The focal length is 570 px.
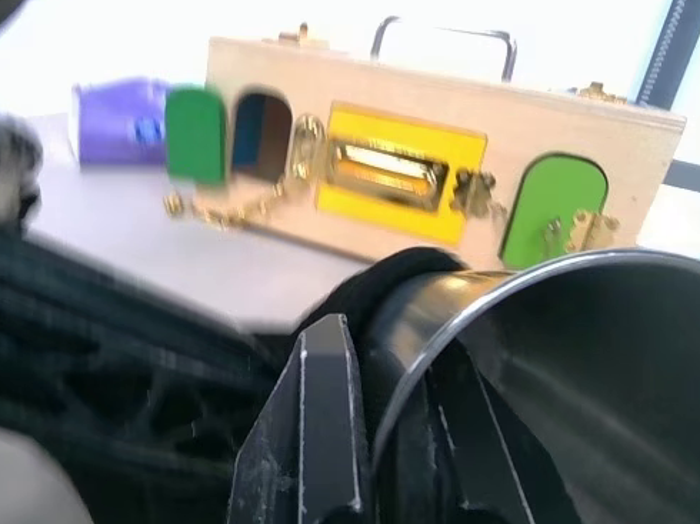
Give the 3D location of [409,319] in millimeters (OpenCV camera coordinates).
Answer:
(8, 8, 82)

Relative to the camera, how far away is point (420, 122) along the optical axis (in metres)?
0.348

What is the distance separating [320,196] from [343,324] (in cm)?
30.3

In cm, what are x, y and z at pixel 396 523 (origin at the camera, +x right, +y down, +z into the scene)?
(0.5, 3.1, 6.6)

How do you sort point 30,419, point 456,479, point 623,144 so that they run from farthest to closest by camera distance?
point 623,144 → point 30,419 → point 456,479

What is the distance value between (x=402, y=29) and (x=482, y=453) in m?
0.373

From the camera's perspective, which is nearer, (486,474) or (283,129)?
(486,474)

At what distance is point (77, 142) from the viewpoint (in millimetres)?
463

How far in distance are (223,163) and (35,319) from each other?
31.2cm

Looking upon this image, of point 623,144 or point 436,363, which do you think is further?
point 623,144

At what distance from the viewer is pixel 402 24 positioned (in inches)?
15.35

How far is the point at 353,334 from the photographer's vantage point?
9.2cm

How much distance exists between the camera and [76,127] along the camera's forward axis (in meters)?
0.463

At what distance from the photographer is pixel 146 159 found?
0.472 m

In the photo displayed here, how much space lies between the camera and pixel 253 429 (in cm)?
6.8

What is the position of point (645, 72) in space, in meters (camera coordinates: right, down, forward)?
(0.304, -0.196, 0.611)

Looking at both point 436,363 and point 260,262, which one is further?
point 260,262

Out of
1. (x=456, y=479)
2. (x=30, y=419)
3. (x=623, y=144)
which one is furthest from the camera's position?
(x=623, y=144)

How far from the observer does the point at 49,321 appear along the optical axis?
9.1cm

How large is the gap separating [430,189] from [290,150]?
3.81 inches

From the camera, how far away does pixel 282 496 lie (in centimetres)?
5.9

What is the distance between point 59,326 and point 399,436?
60 millimetres

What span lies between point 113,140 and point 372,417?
451 mm
